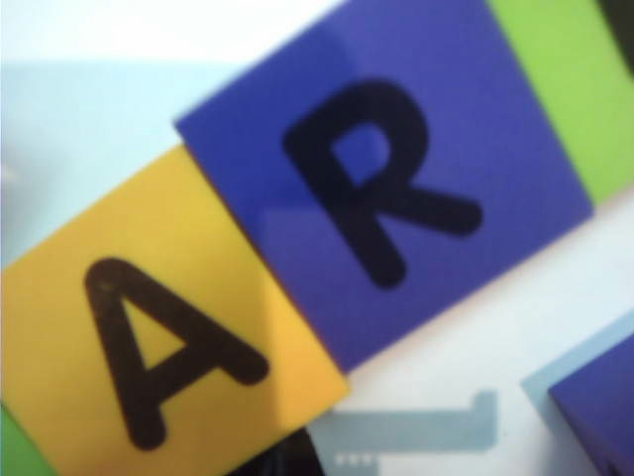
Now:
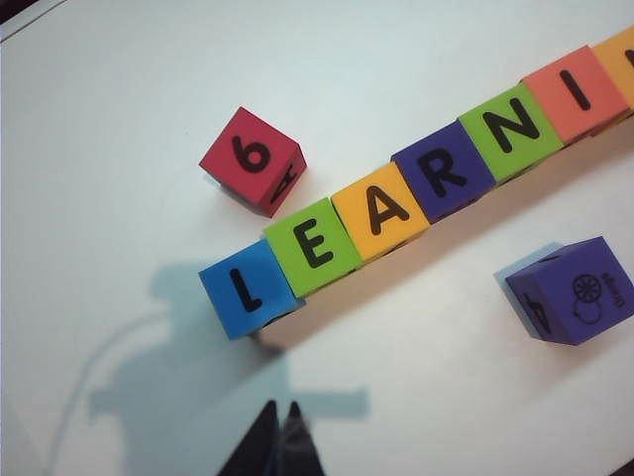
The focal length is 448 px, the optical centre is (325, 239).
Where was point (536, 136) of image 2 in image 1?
out of view
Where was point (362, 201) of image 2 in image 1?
[75, 329]
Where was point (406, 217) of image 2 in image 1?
[258, 370]
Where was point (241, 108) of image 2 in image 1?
out of view
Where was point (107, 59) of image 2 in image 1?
out of view
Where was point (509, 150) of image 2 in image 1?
out of view
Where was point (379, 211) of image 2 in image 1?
[152, 361]
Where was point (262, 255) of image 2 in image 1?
out of view
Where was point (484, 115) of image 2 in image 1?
out of view
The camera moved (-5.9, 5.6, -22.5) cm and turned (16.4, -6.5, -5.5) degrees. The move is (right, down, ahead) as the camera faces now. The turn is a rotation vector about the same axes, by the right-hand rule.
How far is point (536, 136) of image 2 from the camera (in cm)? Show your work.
In image 1: out of view, so can't triangulate
Depth ≈ 29.0 cm
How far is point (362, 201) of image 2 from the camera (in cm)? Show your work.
In image 1: (75, 329)
Lens distortion: small
Corrected for the turn = (75, 329) rotated by (-16.4, 6.5, 5.5) degrees = (104, 440)
Parallax in x = 104 − 362 = -258 px
Pixels from centre = 104 − 325 = -221 px
Depth = (focal length × move right − pixels from centre × move ahead) / parallax = (448 × (-5.9) − (-221) × (-22.5)) / (-258) = (-2643.2 − 4972.5) / (-258) = -7615.7 / (-258) = 29.5 cm
